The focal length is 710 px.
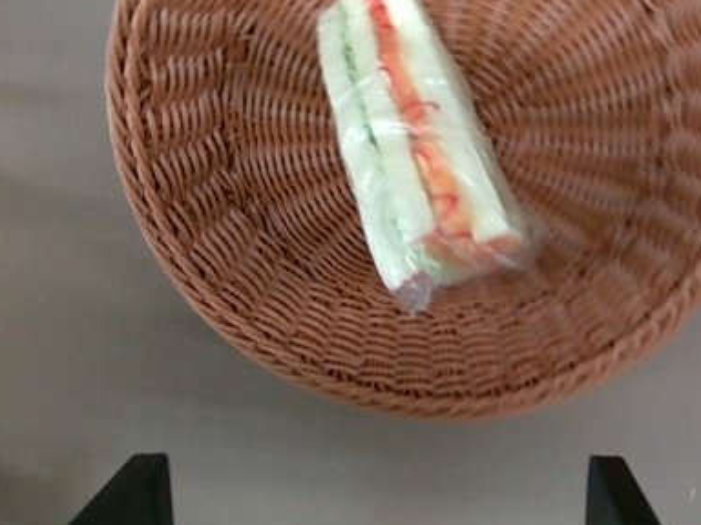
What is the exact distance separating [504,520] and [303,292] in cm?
21.3

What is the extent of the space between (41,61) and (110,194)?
76mm

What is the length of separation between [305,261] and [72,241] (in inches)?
5.42

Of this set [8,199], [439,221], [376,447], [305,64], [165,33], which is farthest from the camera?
[376,447]

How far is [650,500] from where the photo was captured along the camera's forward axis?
1.437ft

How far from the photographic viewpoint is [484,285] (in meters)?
0.377

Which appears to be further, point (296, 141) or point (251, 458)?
point (251, 458)

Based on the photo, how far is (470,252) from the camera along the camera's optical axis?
0.804 feet

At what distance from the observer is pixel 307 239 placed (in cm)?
38.6

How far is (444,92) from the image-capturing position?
0.876ft

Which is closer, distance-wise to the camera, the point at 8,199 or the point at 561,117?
the point at 561,117

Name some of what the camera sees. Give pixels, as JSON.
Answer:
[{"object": "clear-wrapped wedge", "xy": [417, 135]}]

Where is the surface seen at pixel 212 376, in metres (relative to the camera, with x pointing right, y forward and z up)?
(-0.083, 0.450, -0.069)

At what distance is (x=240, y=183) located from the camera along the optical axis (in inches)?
14.88

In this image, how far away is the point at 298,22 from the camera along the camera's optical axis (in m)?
0.337

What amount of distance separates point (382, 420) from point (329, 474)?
5.8 centimetres

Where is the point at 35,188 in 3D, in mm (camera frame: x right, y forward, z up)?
(-172, 412, 41)

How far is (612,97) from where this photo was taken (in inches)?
12.68
